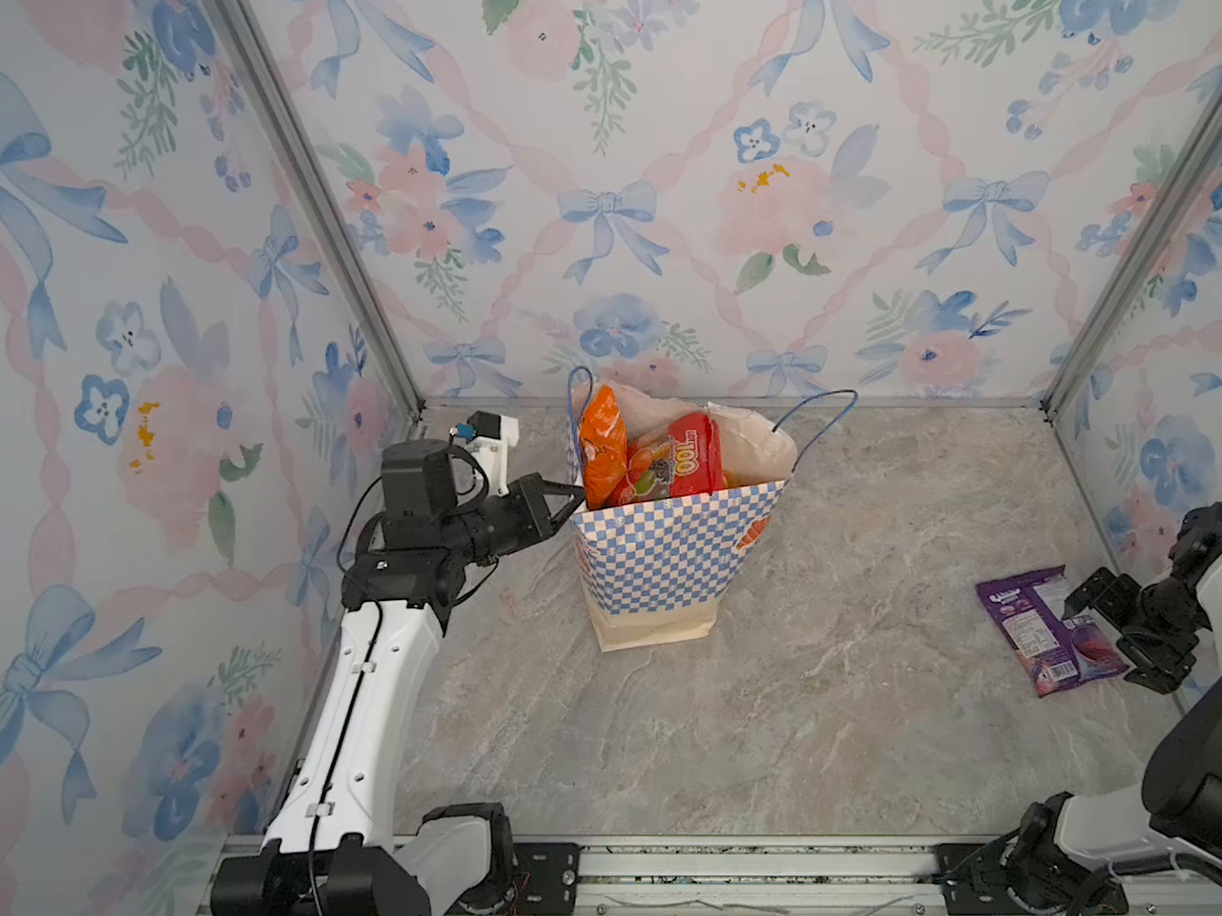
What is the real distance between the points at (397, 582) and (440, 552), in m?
0.043
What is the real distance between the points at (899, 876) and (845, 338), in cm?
80.2
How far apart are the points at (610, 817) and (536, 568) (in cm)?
36.7
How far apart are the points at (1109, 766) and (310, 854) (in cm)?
87.7
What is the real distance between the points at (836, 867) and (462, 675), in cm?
52.8
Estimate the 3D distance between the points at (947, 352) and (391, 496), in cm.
97.1
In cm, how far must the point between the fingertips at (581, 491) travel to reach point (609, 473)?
5.9
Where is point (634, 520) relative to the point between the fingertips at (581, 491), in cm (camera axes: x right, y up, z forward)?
6.0, -3.3, 0.3
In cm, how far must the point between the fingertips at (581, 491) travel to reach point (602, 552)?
7.3
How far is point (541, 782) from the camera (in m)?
0.826
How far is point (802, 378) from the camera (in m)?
1.238
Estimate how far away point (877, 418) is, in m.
1.211
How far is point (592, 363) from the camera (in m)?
1.205
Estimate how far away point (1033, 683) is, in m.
0.897
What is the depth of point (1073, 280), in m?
1.073
